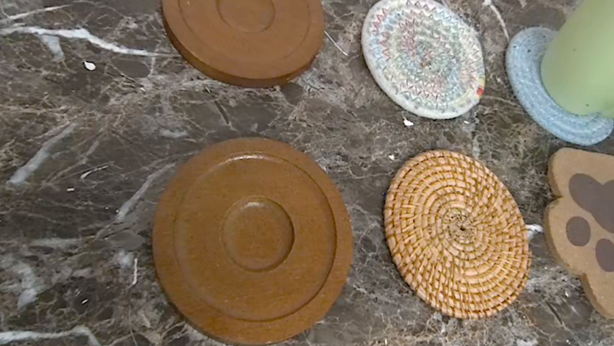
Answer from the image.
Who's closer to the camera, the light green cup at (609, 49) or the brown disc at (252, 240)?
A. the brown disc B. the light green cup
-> A.
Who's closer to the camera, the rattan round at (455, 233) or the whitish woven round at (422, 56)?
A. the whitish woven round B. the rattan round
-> B.
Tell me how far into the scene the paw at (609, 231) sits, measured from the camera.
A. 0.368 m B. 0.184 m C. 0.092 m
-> A.
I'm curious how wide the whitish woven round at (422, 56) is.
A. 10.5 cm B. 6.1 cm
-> A.
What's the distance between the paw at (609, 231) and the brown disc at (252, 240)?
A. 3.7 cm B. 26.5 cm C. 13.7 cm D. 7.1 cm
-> B.
